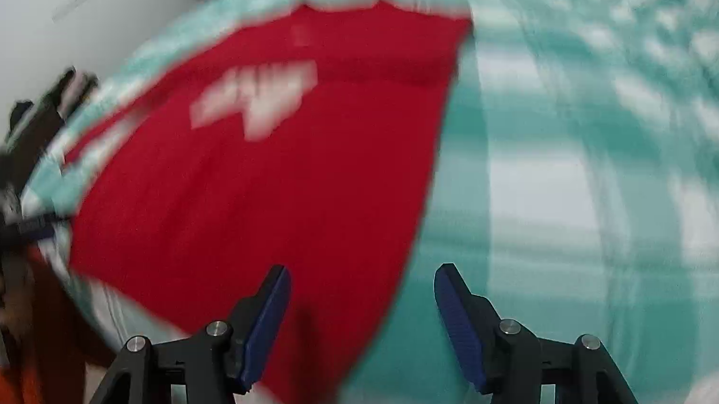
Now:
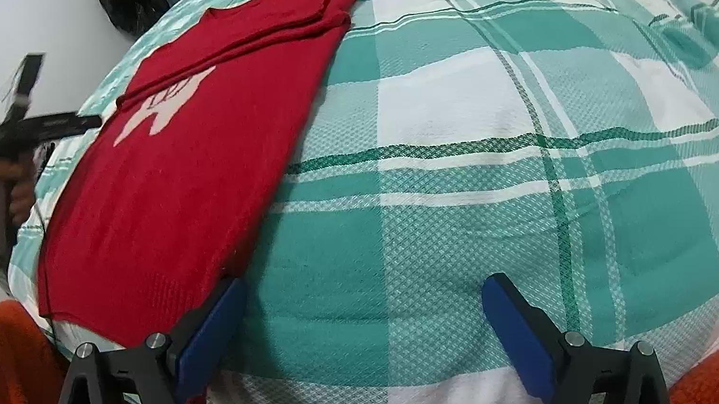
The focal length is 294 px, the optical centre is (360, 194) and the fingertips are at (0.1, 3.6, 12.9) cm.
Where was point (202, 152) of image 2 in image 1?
[314, 186]
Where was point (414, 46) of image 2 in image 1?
[518, 131]
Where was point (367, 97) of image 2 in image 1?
[478, 177]
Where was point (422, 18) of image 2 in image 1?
[524, 96]
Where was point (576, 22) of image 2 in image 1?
[646, 141]
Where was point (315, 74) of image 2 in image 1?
[431, 135]
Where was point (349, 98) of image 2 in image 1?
[461, 173]
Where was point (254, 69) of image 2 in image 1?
[364, 103]
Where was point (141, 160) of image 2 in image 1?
[232, 162]
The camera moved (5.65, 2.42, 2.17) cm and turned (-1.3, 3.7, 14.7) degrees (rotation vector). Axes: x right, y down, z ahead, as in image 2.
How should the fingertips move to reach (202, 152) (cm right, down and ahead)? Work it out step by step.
Match in image 1: (314, 186)
Lens distortion: too large to triangulate
Depth by eye ≈ 16.2 cm
Right of the camera ≈ -9.8 cm
Down from the camera ≈ -2.6 cm
Offset = (right, down, depth) − fingertips = (-9.8, -2.6, 16.2) − (0.1, 3.6, 12.9) = (-9.9, -6.2, 3.3) cm
Between the fingers? no
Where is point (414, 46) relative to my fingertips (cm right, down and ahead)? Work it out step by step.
Match in image 1: (518, 131)
Lens distortion: too large to triangulate
Depth by eye ≈ 18.7 cm
Right of the camera ≈ 3.7 cm
Down from the camera ≈ -10.4 cm
Offset = (right, down, depth) − fingertips = (3.7, -10.4, 18.7) − (0.1, 3.6, 12.9) = (3.6, -14.0, 5.8) cm
Between the fingers? no
